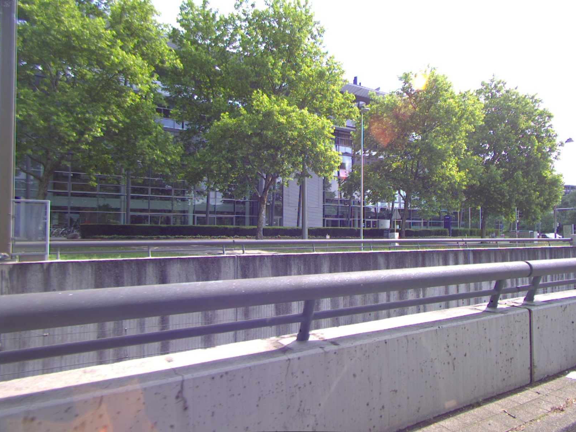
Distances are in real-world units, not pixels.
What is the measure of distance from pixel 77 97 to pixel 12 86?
241 millimetres

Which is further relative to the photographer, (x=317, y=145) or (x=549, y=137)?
(x=549, y=137)

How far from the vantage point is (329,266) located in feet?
37.5

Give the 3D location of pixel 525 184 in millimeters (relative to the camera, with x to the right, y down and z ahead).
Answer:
(22830, -2876, 33399)

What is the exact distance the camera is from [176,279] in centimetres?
920

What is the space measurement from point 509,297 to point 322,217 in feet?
116

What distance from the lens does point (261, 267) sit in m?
10.3

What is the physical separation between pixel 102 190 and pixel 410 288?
36.7 meters

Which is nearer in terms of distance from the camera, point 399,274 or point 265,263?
point 265,263

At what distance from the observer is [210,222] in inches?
1293

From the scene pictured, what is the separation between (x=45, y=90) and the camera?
1.67 metres

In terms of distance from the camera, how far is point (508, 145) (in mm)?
34365

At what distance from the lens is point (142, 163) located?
18.7 meters

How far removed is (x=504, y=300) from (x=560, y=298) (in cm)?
517

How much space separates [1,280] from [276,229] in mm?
27941

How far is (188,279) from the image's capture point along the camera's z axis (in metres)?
9.33

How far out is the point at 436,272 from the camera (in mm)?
13816

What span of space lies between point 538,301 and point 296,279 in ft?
46.6

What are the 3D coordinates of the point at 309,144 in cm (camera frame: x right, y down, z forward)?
(132, -431, 2212)

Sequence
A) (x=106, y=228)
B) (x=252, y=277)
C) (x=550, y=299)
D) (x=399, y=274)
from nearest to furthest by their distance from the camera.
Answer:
(x=252, y=277) → (x=399, y=274) → (x=550, y=299) → (x=106, y=228)

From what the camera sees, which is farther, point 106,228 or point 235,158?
point 106,228

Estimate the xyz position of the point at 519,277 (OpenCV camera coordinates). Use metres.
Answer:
(11.11, 2.81, 16.63)

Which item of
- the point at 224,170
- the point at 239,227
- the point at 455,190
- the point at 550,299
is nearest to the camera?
the point at 550,299
